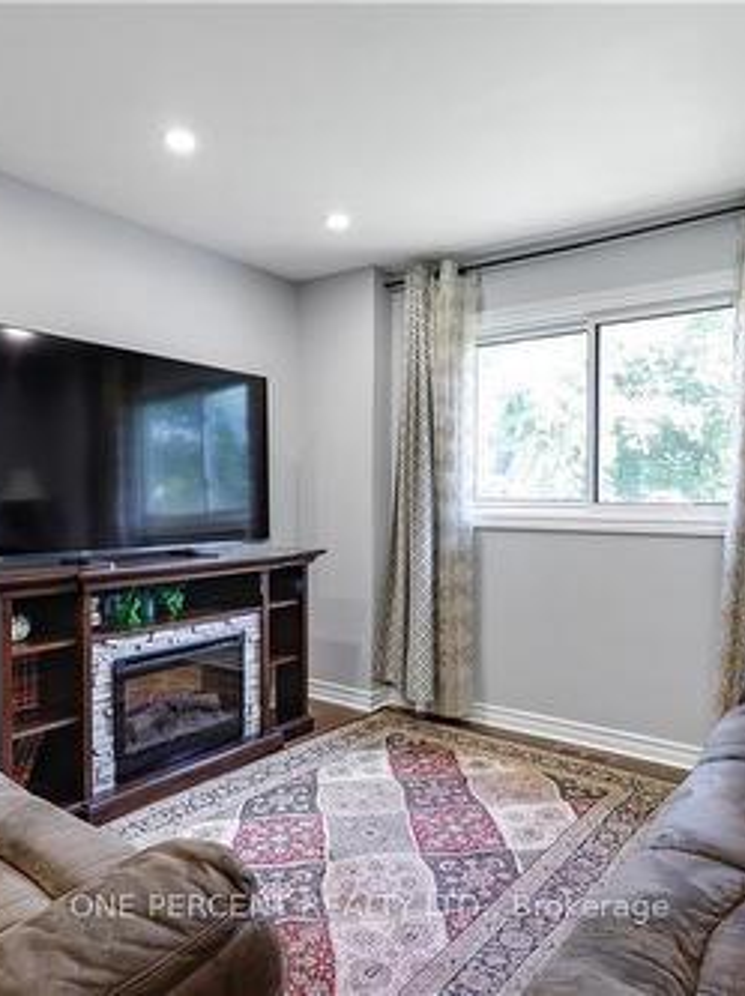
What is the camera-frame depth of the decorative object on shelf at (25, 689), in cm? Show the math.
Edges: (25, 659), (26, 711)
Real size across the view ~ 19.2 cm
Apparent size = sqrt((26 - 25)**2 + (711 - 659)**2) = 52 px
Focal length ~ 710 px
Depth = focal length * real size / apparent size = 710 * 19.2 / 52 = 262.2 cm
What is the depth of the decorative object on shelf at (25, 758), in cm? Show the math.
Edges: (38, 734), (25, 787)
Real size across the view ~ 20.4 cm
Apparent size = sqrt((38 - 25)**2 + (787 - 734)**2) = 55 px
Depth = focal length * real size / apparent size = 710 * 20.4 / 55 = 263.3 cm
